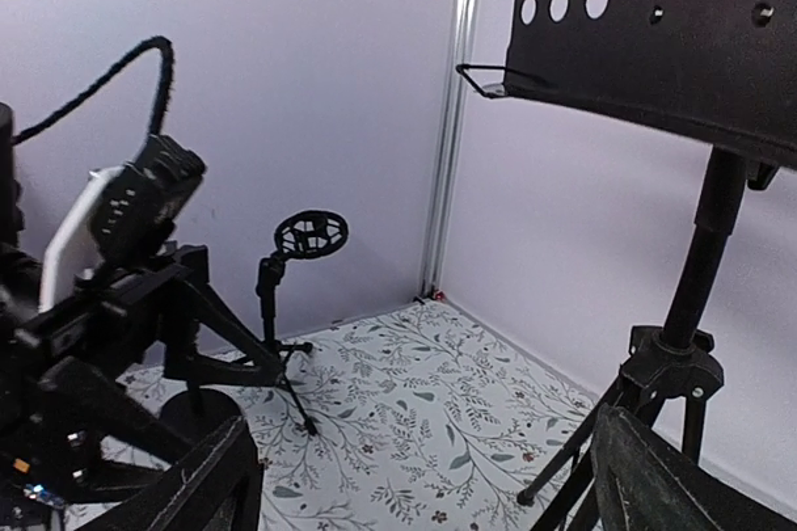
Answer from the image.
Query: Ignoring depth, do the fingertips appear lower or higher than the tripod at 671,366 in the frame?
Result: Lower.
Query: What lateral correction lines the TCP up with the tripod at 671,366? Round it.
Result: Right 13 cm.
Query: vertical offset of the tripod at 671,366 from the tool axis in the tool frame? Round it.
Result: Down 7 cm.
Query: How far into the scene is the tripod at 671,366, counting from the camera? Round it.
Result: Approx. 20 cm.
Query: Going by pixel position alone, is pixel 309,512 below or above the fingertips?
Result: Below.
